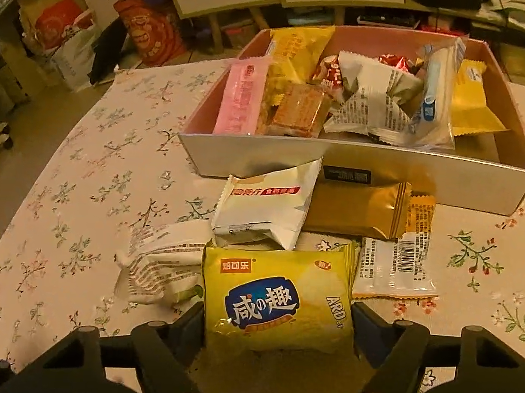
Q1. Were both items moved onto the same ray from the camera without changing their distances, which would be the occluded one, the glossy yellow snack packet located at <264, 300> or the pink packet located at <243, 108>?
A1. The pink packet

Q2. If the photo is rotated 90 degrees clockwise, which ends up farther left: the glossy yellow snack packet located at <264, 300> or the pink packet located at <243, 108>?
A2. The glossy yellow snack packet

